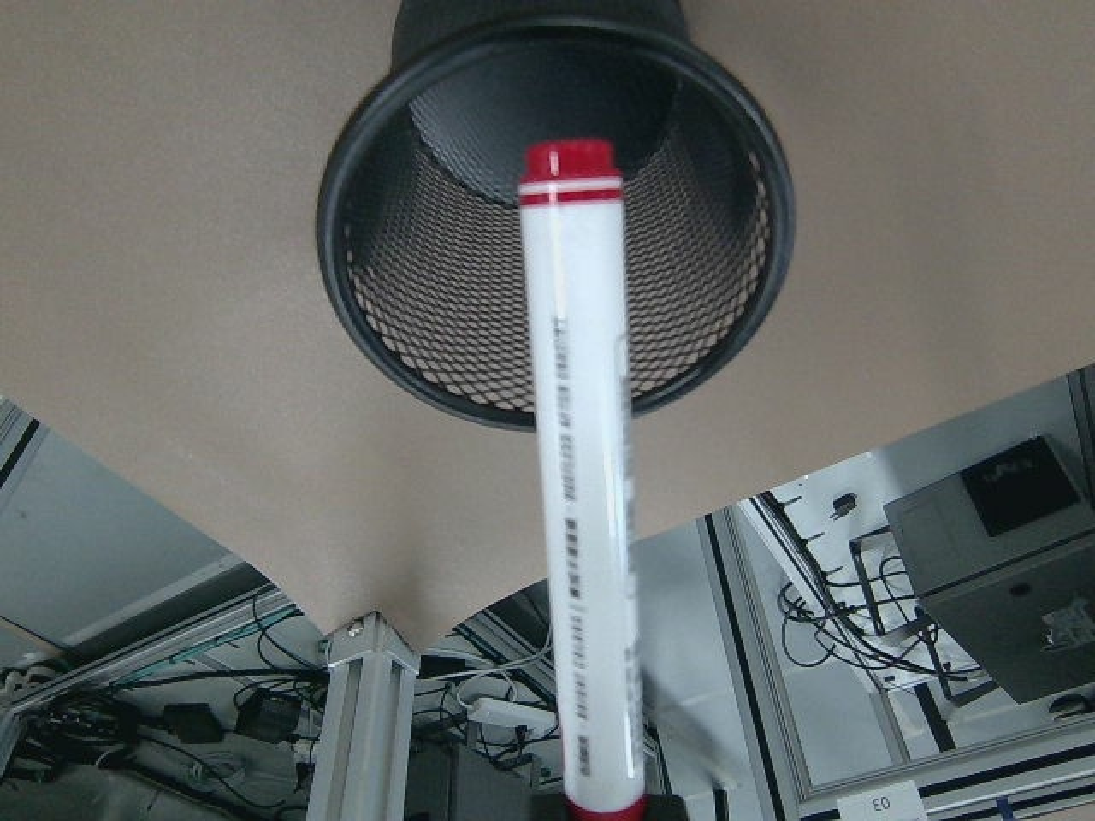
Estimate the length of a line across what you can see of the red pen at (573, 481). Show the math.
Physical span ~ 1.2 cm
Endpoints: (541, 483), (628, 478)
Span in the image = sqrt((628 - 541)**2 + (483 - 478)**2) = 87 px
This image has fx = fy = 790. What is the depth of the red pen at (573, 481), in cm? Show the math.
Distance from the camera = focal length * physical span / span in the image = 790 * 1.2 / 87 = 10.9 cm
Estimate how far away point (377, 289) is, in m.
0.176
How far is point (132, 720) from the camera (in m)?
1.970
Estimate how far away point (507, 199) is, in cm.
25.5
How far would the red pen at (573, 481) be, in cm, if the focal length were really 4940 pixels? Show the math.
Distance from the camera = focal length * physical span / span in the image = 4940 * 1.2 / 87 = 68.1 cm
